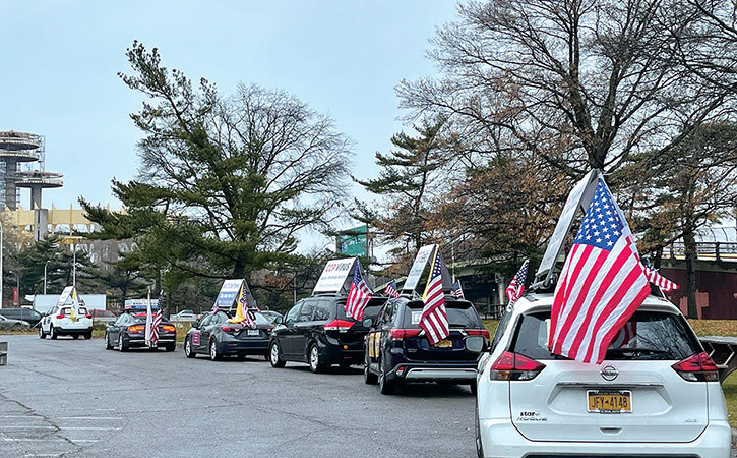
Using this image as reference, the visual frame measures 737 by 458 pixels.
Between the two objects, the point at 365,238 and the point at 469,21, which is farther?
the point at 365,238

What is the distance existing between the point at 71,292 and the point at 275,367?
31370 mm

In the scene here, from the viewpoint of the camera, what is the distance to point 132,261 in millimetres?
45742

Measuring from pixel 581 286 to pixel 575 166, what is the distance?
26077 mm

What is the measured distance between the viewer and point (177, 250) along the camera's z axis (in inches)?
1691

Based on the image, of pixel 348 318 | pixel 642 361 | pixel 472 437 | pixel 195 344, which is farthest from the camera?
pixel 195 344

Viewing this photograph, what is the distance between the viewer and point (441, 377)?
14.9 meters

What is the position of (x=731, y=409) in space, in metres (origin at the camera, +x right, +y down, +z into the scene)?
(4.72, 2.34, 12.05)

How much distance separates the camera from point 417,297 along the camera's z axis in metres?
15.7

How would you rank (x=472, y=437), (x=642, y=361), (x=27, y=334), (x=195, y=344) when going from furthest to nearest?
(x=27, y=334)
(x=195, y=344)
(x=472, y=437)
(x=642, y=361)

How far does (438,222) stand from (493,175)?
8.50 ft

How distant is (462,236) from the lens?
32973 mm

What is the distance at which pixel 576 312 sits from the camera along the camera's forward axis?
6.66 m

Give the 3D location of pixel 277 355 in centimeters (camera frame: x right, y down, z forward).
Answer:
(-222, 307, 2259)

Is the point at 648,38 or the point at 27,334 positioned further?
the point at 27,334

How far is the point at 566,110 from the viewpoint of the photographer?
1263 inches

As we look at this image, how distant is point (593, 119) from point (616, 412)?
27569mm

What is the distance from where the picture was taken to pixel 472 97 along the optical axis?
33.1 metres

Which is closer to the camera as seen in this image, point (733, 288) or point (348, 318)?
point (348, 318)

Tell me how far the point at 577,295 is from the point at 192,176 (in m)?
39.6

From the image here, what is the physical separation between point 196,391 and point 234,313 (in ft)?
38.8

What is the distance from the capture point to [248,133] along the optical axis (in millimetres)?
48279

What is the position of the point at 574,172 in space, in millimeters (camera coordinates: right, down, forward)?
(6827, -1866, 30773)
